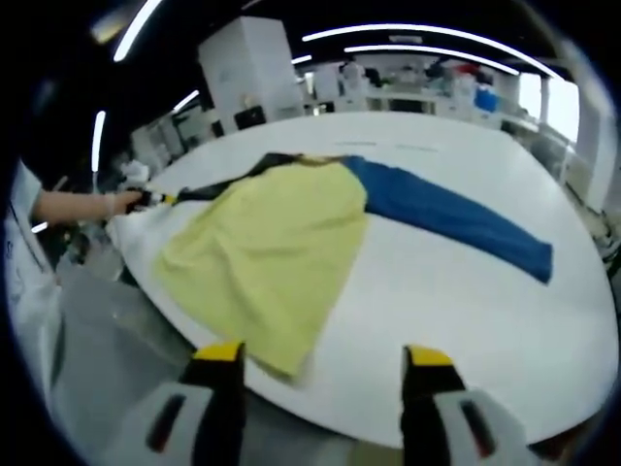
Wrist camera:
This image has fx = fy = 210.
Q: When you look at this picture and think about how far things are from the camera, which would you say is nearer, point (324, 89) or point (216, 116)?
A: Point (324, 89) is in front.
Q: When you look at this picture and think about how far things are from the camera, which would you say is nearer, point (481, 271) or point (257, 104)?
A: Point (481, 271) is in front.
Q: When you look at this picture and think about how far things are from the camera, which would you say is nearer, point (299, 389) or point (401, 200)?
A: Point (299, 389) is in front.
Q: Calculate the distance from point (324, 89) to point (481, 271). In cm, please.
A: The distance is about 265.0 centimetres.
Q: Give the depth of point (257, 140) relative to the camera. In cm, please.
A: Its depth is about 81.4 centimetres.
